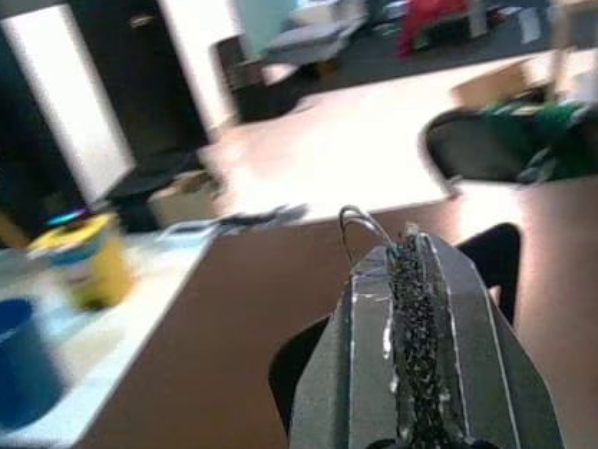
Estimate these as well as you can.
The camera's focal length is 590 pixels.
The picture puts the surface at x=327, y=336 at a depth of 9 cm.
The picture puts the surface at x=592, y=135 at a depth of 77 cm.
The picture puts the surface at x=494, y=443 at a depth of 7 cm.
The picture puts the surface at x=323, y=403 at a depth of 7 cm.
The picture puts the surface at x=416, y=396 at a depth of 7 cm.
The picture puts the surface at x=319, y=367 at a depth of 8 cm.
